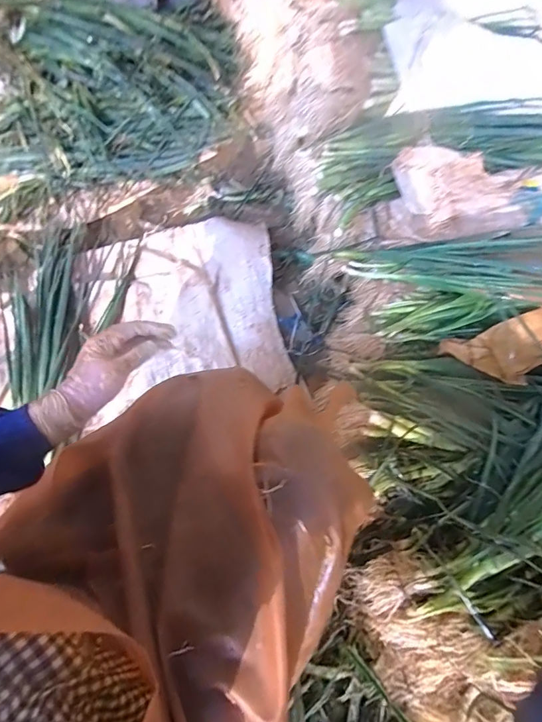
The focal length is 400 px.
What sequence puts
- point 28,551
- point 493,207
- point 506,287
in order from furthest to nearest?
1. point 493,207
2. point 506,287
3. point 28,551

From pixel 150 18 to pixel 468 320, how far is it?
1.26 metres

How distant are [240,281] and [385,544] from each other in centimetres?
59.2

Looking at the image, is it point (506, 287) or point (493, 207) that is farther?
point (493, 207)

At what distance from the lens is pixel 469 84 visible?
829mm

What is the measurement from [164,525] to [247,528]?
0.378 feet

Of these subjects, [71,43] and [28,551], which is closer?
[28,551]

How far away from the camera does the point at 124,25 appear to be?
1125 mm

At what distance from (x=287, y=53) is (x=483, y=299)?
0.78 m

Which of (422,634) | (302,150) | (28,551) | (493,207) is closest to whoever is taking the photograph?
(28,551)

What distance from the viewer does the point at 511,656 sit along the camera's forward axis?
503mm

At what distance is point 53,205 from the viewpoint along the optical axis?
3.619ft

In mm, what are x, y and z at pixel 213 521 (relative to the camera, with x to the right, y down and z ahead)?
(-58, 162, 430)

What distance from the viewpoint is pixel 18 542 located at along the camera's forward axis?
47.0cm

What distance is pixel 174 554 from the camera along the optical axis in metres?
0.44

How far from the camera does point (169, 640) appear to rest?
402 millimetres

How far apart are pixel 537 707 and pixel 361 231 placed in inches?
30.61

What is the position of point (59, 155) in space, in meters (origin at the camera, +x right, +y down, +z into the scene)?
(-0.567, -0.561, 1.047)

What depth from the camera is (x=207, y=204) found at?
106.3 centimetres

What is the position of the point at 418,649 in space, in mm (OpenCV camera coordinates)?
(200, 382, 568)

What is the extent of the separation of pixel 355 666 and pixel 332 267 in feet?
2.33

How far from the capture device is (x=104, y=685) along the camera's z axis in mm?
295

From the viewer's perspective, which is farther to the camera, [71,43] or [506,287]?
[71,43]
